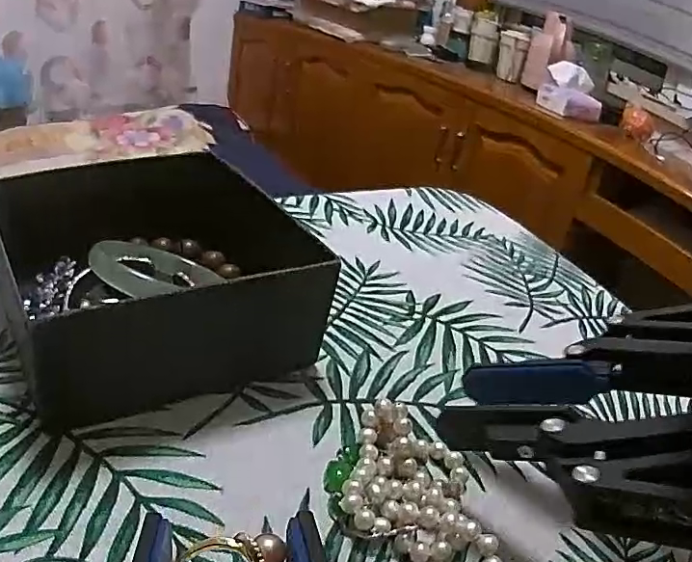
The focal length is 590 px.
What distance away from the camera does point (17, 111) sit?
1.612 meters

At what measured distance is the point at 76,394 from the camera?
0.644 feet

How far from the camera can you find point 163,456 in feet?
0.677

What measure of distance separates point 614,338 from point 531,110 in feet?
4.038

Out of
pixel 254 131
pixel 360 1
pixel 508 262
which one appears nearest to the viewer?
pixel 508 262

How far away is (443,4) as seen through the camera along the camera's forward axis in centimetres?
188.5

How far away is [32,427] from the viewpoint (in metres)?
0.201

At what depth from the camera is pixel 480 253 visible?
42.3 cm

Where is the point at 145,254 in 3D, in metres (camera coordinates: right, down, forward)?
(-0.098, -0.014, 0.283)

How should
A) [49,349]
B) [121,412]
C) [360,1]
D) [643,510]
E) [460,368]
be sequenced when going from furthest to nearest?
1. [360,1]
2. [460,368]
3. [121,412]
4. [49,349]
5. [643,510]

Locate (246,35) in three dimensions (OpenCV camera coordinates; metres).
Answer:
(-0.338, -0.951, 2.117)

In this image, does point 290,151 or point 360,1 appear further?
point 290,151

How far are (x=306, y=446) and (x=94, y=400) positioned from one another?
8.5 centimetres

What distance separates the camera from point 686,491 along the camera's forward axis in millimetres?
133

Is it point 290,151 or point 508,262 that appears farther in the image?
point 290,151

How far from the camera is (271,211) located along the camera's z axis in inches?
11.07

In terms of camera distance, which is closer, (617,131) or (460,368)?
(460,368)

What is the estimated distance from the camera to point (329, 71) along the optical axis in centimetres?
182.0

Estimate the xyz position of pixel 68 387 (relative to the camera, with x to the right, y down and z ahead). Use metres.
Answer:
(-0.098, 0.036, 0.192)

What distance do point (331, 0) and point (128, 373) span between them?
177.1cm

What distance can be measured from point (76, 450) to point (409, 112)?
1.529 m

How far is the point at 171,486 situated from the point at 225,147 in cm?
124.1

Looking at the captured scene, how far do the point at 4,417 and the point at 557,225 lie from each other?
1.284 m
